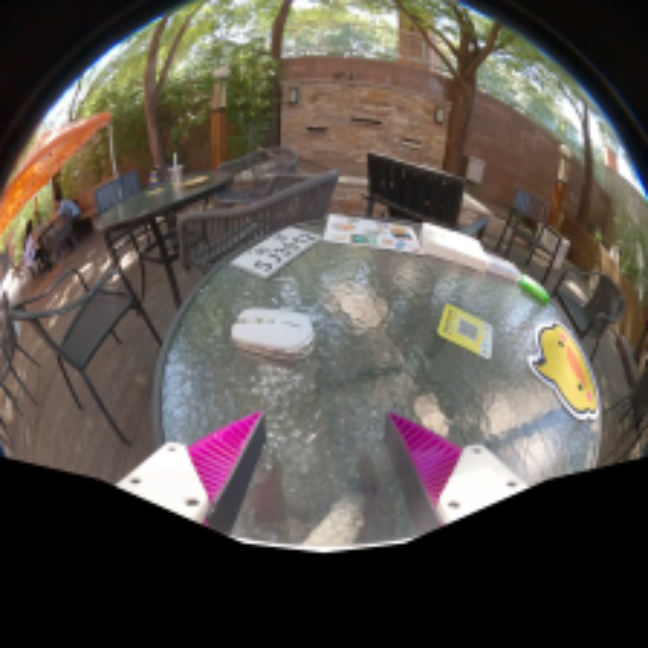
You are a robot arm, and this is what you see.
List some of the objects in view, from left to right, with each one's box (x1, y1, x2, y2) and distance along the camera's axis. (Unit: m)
- clear plastic cup: [168, 165, 182, 185]; 0.937 m
- black metal chair: [214, 148, 298, 205]; 1.929 m
- white computer mouse: [231, 310, 315, 356]; 0.278 m
- white number sign: [231, 229, 321, 278]; 0.442 m
- black metal chair: [364, 153, 489, 237]; 0.925 m
- white box: [422, 223, 489, 272]; 0.465 m
- yellow card: [437, 304, 492, 359]; 0.331 m

